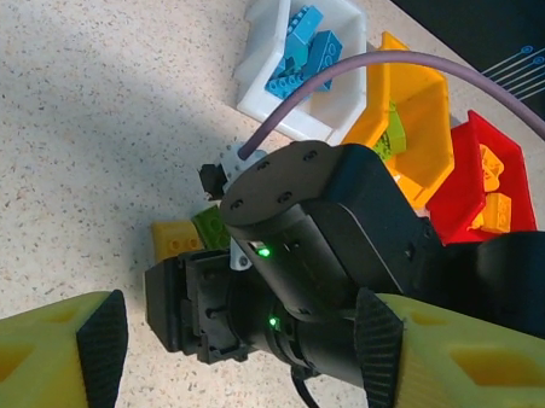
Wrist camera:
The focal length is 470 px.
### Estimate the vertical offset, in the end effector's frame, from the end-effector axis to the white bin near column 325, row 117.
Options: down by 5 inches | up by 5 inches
down by 5 inches

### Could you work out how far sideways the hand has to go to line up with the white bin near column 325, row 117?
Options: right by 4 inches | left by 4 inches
right by 4 inches

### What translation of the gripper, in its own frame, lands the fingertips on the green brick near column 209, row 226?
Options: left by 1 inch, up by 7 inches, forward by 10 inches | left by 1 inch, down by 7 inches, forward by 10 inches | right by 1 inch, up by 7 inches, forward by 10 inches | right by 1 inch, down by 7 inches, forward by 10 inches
left by 1 inch, down by 7 inches, forward by 10 inches

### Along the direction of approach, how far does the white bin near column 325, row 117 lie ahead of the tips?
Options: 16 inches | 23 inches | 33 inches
16 inches

